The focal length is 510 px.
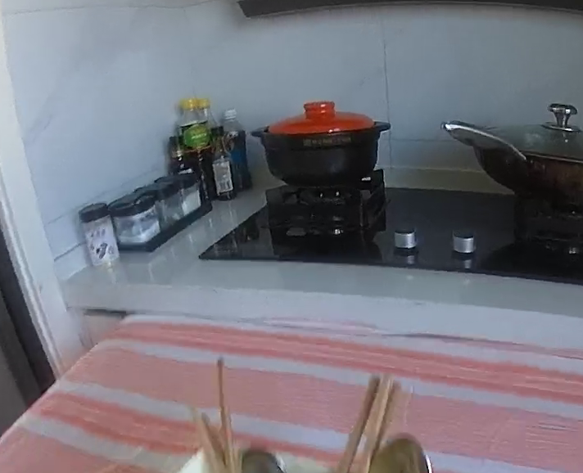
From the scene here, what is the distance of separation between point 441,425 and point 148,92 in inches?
36.82

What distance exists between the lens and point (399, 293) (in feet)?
2.091

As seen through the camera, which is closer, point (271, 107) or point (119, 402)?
point (119, 402)

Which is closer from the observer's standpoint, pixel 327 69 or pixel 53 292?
pixel 53 292

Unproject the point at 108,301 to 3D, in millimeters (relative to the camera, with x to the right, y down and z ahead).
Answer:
(-310, 98, 813)

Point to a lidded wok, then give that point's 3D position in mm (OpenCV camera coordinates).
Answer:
[559, 159], at (374, -132, 647)

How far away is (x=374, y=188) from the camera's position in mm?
948

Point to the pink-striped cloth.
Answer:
(576, 466)

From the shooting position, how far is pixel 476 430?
44.9cm

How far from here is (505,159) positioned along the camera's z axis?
71.0 cm

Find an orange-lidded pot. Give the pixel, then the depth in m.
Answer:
(322, 142), 0.846 m

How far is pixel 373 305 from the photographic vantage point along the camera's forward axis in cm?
63.6

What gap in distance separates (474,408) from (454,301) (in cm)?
15.5

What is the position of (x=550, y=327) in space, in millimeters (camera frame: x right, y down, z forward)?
(318, 98, 554)

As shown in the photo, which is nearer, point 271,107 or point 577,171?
point 577,171

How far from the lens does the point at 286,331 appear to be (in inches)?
26.48

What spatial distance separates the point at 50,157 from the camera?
0.821 metres

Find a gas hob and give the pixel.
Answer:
[445,236]

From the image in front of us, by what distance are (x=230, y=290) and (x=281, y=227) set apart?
22.3 cm

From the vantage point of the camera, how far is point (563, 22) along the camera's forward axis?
0.899 meters

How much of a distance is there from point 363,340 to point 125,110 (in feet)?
2.353
